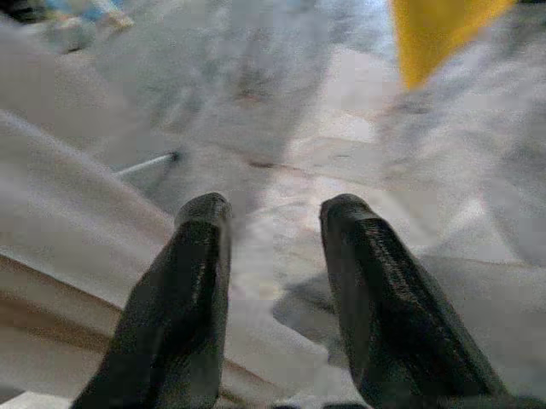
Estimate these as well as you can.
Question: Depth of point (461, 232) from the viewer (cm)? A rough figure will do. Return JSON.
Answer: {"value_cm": 73}

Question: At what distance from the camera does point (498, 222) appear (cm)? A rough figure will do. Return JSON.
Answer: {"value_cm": 72}

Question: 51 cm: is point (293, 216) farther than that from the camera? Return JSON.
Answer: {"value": true}

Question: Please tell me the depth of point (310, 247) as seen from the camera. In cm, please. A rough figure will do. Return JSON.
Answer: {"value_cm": 80}

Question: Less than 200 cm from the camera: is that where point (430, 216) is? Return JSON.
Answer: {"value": true}

